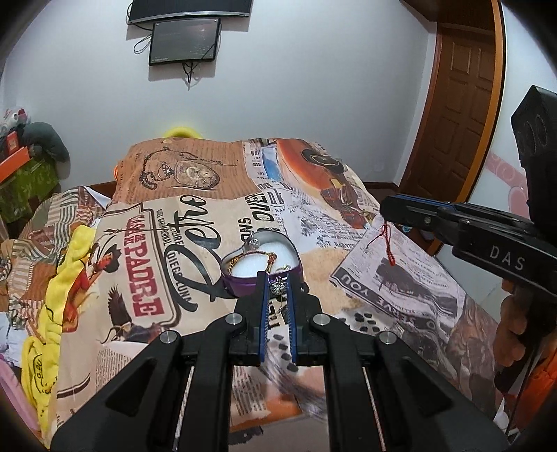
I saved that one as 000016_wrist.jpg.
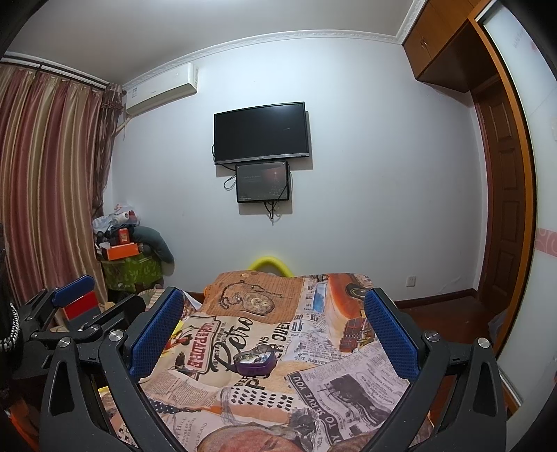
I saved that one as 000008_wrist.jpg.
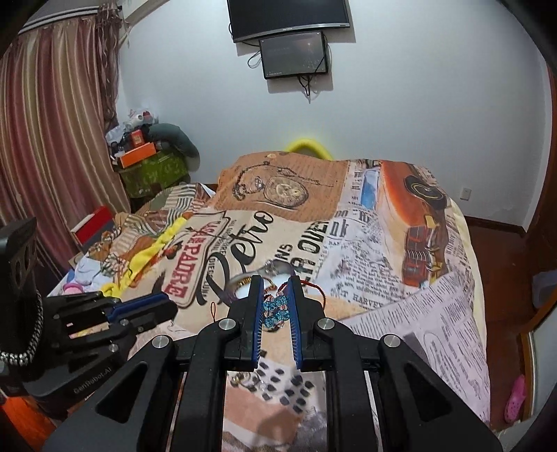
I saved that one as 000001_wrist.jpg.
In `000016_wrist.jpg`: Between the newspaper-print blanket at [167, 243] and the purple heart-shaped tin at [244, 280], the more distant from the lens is the newspaper-print blanket.
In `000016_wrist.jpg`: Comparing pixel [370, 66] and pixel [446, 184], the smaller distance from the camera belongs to pixel [370, 66].
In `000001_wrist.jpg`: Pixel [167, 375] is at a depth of 0.05 m.
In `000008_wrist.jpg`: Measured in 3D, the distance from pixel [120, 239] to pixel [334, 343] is 1.65 m.
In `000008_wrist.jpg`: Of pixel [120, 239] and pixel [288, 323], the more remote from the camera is pixel [120, 239].
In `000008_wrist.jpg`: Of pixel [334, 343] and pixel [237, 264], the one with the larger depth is pixel [237, 264].
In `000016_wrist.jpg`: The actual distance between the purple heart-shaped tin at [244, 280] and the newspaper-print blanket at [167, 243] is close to 0.14 m.
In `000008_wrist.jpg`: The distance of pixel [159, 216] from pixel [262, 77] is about 1.55 m.
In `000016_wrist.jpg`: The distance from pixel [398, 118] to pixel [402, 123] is 0.09 m.
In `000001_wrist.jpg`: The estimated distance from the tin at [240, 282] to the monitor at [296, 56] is 1.26 m.
